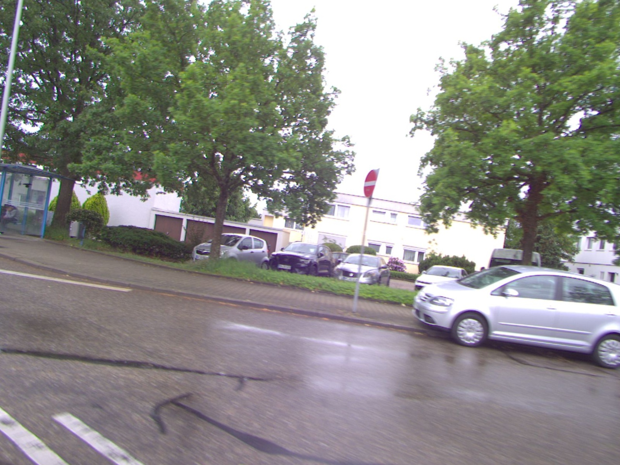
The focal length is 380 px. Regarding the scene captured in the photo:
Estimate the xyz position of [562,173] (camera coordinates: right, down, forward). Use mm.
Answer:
(6269, -1424, 9185)

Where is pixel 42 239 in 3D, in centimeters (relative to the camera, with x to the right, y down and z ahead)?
(-970, 26, 1447)

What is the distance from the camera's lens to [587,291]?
7939 mm

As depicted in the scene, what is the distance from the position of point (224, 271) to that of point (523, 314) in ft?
25.4

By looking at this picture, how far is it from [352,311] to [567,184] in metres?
6.20

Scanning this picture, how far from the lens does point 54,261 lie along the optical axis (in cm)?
959

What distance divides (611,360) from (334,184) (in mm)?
9056

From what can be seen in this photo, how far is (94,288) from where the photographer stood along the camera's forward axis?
7.51 m

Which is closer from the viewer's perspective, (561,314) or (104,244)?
(561,314)

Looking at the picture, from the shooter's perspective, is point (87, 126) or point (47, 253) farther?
point (87, 126)

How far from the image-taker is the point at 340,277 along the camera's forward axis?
12005 millimetres

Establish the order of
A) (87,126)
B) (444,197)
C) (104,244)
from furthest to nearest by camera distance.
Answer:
(104,244) > (87,126) > (444,197)

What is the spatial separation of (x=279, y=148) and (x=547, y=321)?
7.60 meters

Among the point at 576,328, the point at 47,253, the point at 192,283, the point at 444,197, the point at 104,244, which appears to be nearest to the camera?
the point at 576,328

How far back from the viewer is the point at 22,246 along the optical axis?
1199 centimetres

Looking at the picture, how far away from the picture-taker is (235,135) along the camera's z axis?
8.54 meters

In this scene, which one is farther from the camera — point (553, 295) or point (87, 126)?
point (87, 126)

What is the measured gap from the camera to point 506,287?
6.89 meters

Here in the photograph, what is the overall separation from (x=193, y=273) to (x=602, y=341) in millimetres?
9590

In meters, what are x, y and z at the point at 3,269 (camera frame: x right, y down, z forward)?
(-6.31, 0.73, 8.22)

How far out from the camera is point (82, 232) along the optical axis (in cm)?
1369

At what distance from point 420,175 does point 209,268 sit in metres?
8.69

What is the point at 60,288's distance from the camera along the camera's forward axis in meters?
7.17
